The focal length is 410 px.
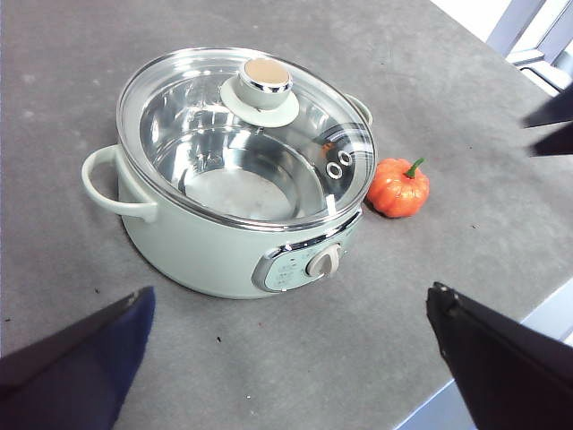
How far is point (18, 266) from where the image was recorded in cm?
39.1

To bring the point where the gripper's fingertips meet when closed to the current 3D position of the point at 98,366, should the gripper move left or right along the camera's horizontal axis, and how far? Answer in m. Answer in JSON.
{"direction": "left", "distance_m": 0.047}

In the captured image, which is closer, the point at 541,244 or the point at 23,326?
the point at 23,326

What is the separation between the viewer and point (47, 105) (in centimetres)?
52.8

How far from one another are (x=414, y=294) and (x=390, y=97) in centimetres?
40.7

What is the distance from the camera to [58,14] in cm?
65.8

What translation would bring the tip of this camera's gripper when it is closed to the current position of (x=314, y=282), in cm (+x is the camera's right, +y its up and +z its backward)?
(2.5, -4.9, -32.5)

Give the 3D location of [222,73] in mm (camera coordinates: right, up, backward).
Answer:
(-77, 154, -442)

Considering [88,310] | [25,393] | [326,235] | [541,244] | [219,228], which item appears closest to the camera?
[25,393]

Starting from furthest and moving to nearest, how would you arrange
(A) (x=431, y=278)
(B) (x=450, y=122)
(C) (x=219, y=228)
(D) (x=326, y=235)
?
(B) (x=450, y=122) → (A) (x=431, y=278) → (D) (x=326, y=235) → (C) (x=219, y=228)

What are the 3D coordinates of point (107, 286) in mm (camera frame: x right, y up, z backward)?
(-182, -69, -401)

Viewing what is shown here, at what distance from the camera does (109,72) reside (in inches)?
23.55

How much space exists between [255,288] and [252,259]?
0.05 m

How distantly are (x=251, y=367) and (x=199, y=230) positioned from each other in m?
0.15

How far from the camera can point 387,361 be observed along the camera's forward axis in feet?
1.38

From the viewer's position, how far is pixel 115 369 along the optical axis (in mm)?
107

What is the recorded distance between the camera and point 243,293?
383 millimetres

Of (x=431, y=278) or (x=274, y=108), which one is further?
(x=431, y=278)

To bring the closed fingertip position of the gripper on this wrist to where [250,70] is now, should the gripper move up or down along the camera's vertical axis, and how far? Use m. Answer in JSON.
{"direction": "up", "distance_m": 0.149}

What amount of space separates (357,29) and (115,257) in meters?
0.73

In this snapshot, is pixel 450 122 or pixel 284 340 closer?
pixel 284 340

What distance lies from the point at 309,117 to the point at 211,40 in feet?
1.17

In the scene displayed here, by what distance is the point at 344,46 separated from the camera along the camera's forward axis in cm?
82.6

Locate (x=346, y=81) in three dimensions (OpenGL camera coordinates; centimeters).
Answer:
(9.6, 24.5, -74.1)

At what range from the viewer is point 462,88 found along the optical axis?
83.1cm

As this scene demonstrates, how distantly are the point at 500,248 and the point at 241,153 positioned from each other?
1.236 feet

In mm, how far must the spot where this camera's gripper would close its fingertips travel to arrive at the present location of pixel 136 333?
48
